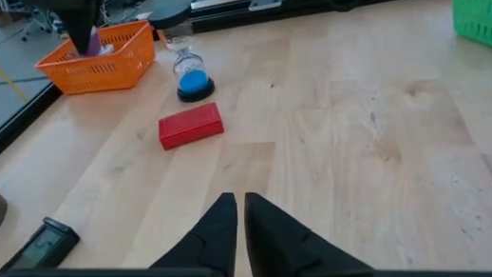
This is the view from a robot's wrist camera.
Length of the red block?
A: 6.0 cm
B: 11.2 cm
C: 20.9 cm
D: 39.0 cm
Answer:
A
